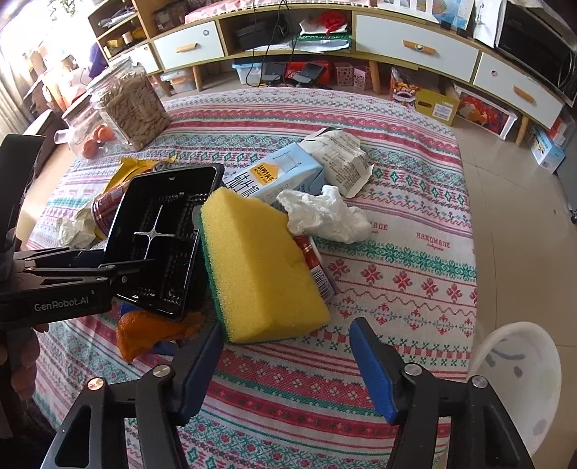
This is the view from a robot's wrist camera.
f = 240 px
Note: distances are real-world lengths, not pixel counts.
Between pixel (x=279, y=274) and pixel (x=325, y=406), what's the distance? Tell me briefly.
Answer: Looks like 0.11 meters.
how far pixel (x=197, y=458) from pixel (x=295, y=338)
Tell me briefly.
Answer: Straight line: 0.14 meters.
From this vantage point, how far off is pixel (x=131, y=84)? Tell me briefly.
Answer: The depth is 0.25 meters.
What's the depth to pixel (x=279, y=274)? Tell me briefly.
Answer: 0.12 meters.
